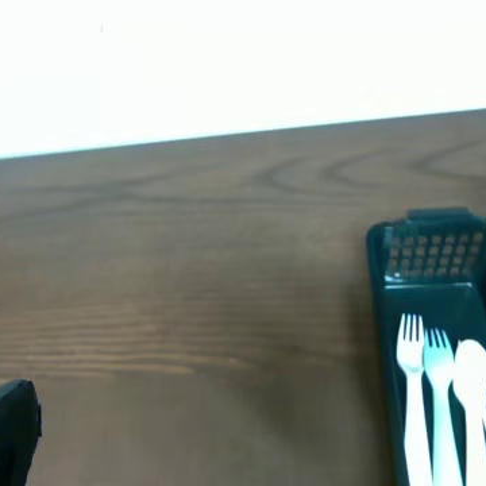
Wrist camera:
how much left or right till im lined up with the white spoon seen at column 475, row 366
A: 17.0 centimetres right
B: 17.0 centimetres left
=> A
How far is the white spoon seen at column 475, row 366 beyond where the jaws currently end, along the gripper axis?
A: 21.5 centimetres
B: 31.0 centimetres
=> A
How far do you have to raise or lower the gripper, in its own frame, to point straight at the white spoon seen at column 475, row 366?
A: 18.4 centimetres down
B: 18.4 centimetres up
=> A
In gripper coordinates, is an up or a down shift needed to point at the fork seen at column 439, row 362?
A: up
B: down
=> B
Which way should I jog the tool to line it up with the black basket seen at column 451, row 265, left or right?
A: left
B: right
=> B
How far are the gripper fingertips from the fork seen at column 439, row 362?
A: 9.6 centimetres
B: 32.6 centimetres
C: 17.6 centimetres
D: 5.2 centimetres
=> B
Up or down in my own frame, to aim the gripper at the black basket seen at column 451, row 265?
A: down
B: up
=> A
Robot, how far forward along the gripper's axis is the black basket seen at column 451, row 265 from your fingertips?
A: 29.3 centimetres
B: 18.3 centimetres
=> A
